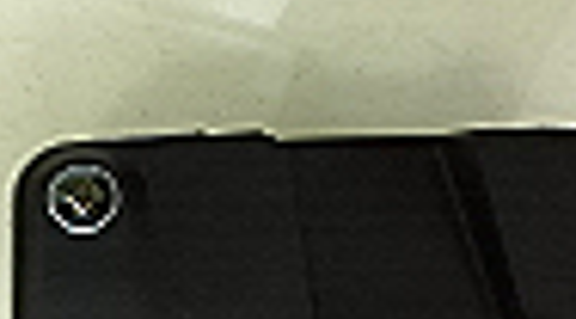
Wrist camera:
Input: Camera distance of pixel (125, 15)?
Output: The depth is 0.815 m.
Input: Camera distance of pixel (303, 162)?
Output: The depth is 0.521 m.
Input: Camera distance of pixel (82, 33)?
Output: The depth is 0.790 m.
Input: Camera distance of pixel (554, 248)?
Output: The depth is 0.514 m.
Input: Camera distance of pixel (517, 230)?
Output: The depth is 0.514 m.
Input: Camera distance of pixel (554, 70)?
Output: The depth is 1.001 m.
